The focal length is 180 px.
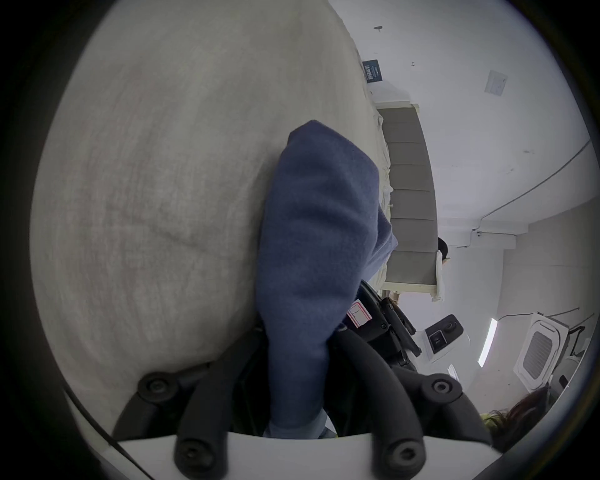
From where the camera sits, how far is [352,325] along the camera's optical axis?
152 millimetres

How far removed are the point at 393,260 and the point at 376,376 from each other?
0.88 m

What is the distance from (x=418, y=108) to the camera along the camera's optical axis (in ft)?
2.62

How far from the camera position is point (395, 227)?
2.672 ft

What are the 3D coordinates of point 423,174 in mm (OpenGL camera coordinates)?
(665, 358, -762)

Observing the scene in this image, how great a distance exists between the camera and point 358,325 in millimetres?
149

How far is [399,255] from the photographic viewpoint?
0.80 metres

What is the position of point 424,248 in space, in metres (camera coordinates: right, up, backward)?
(0.615, -0.040, -0.743)

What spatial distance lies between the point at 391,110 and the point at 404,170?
47.6 cm

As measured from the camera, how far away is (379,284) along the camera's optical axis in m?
0.77

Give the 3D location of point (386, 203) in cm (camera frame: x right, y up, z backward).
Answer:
(41.9, 18.0, -78.5)

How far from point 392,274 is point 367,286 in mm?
781

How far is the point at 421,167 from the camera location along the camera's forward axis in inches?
30.32

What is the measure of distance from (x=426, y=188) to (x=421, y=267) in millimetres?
412

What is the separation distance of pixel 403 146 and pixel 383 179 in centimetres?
35.1

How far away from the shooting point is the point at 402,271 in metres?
0.79

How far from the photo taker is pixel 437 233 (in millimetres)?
718

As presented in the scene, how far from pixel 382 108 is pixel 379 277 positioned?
1.08m
